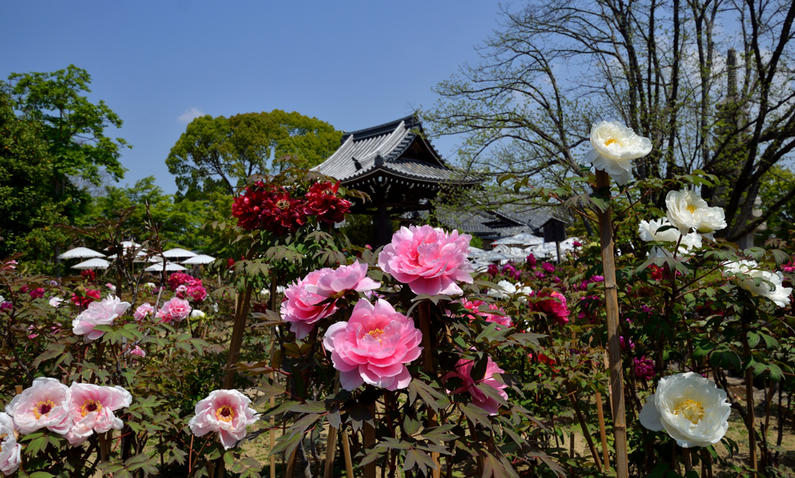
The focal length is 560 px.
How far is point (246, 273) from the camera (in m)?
1.726
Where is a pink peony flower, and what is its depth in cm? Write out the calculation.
Pixel: (373, 347)
Opposite edges: (327, 350), (421, 340)
Size in pixels = sqrt((421 - 327)^2 + (350 - 340)^2) = 95 px
Actual size: about 15.5 cm
Distance = focal length * actual size / size in pixels = 560 * 15.5 / 95 = 91.4 cm
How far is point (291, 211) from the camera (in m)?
1.801
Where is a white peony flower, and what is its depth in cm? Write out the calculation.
Pixel: (688, 410)
Opposite edges: (647, 402), (728, 418)
Size in pixels = sqrt((728 - 647)^2 + (418 - 402)^2) = 83 px
Actual size: about 18.6 cm
Distance = focal length * actual size / size in pixels = 560 * 18.6 / 83 = 125.5 cm
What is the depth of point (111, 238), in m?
1.674
